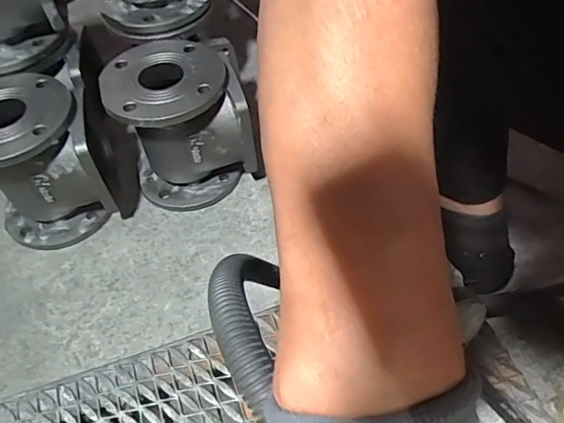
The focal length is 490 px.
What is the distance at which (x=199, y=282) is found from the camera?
0.708 metres

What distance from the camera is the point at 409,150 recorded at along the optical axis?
18.3 centimetres

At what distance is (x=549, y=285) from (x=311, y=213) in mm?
554

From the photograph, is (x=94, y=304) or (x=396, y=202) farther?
(x=94, y=304)

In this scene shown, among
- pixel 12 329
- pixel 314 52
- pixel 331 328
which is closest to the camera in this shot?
pixel 331 328

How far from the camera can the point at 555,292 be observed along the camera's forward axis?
0.611 m

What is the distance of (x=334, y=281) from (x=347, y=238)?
1.6 cm

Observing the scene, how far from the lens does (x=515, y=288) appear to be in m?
0.624

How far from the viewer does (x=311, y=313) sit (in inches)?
6.73

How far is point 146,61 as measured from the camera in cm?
68.9

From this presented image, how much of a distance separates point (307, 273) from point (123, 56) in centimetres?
62.1

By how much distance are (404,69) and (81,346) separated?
0.614 metres

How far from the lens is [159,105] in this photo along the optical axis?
64.2 cm

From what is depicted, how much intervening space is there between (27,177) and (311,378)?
24.23 inches

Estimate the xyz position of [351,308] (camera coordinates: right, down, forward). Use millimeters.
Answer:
(23, 32, 162)

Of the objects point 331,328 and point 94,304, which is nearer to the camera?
point 331,328

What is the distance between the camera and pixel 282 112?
0.195m

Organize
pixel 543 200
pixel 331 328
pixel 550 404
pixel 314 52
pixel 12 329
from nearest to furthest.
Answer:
pixel 331 328 < pixel 314 52 < pixel 550 404 < pixel 12 329 < pixel 543 200

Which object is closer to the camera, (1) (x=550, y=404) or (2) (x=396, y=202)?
(2) (x=396, y=202)

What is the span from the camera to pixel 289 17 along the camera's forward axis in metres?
0.203

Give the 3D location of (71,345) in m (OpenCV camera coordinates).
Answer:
(-0.283, 0.180, 0.659)

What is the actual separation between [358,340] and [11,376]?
2.080 feet

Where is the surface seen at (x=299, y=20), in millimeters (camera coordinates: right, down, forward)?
(7, -76, 197)
